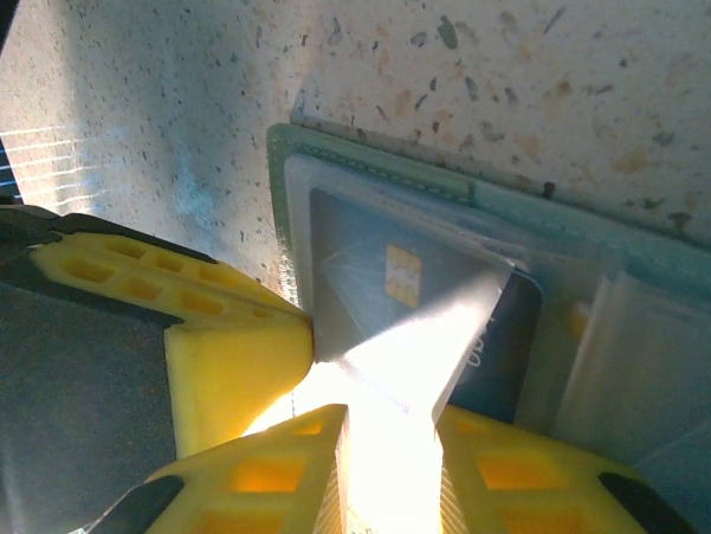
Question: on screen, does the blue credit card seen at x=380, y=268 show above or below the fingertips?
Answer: above

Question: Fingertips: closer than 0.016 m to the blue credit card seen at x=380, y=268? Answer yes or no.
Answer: no

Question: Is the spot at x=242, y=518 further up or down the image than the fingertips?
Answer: down

